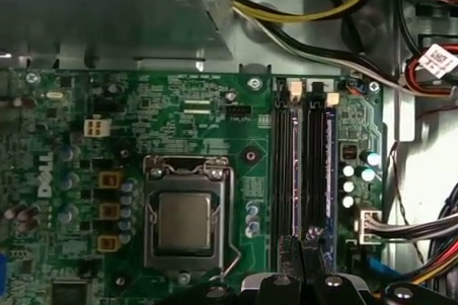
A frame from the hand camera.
The estimated depth of the green motherboard from the camera is 238 mm.
The width of the square silver processor socket is 30 mm.
